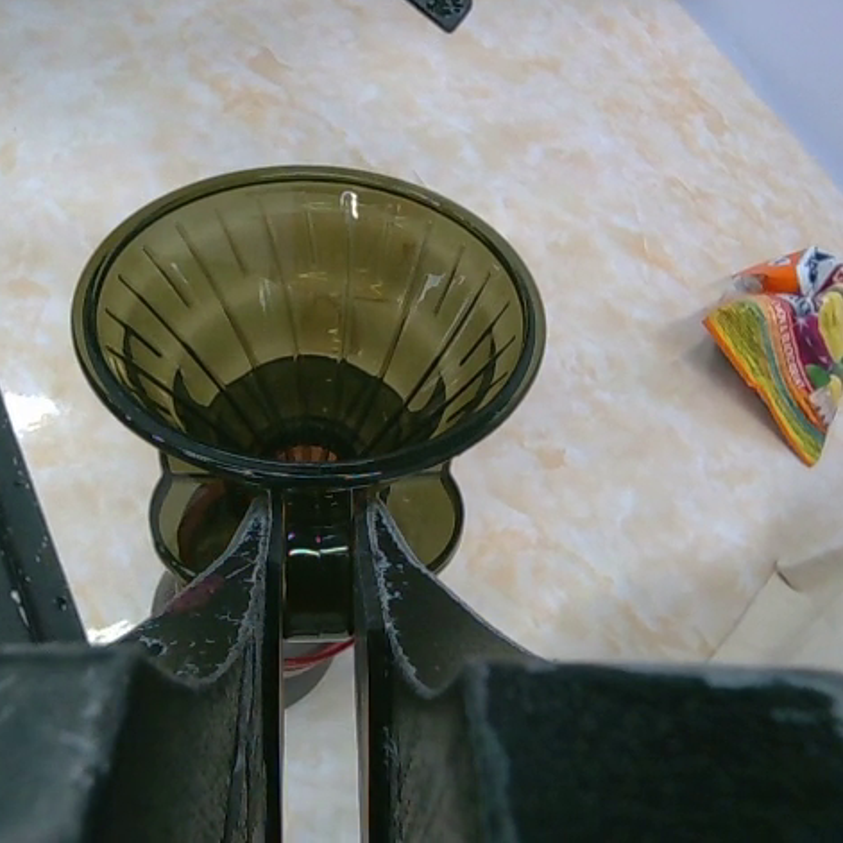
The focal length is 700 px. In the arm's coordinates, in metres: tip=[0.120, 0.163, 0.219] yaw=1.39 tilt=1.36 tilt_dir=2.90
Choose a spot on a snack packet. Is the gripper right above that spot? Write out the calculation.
Snack packet: at (784, 324)
Spot straight below the gripper: (327, 514)
Error right in the image ≈ 0.328 m
Error up in the image ≈ 0.203 m
Image right, in the arm's axes = (cos(yaw), sin(yaw)) = (cos(1.39), sin(1.39)) = (0.180, 0.984)
Image up, in the arm's axes = (-sin(yaw), cos(yaw)) = (-0.984, 0.180)
Move = error right × image right + error up × image up = 0.328 × (0.180, 0.984) + 0.203 × (-0.984, 0.180) = (-0.141, 0.359) m
New position = tip + move = (0.120, 0.163) + (-0.141, 0.359) = (-0.021, 0.522) m
Length of the move = √((-0.141)² + 0.359²) = 0.386 m
Lined up (within 0.02 m)? 0.386 ≥ 0.02, so no
